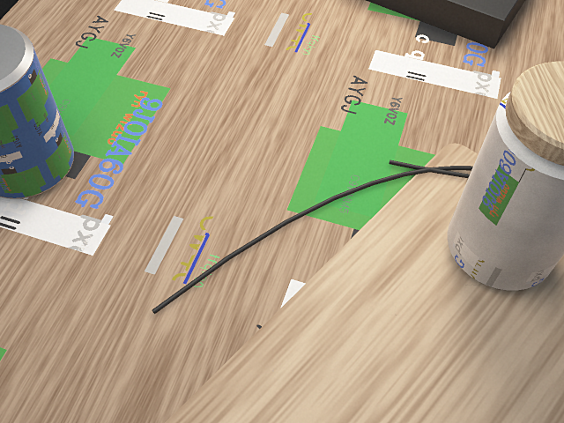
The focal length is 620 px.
the spot at pixel (x=207, y=233) vs the spot at pixel (x=480, y=154) nearer camera: the spot at pixel (x=480, y=154)
dist the spot at pixel (x=466, y=17) to the spot at pixel (x=463, y=223): 9.8 inches
distance to the spot at pixel (x=466, y=17) minus distance to the spot at pixel (x=37, y=157): 5.0 inches
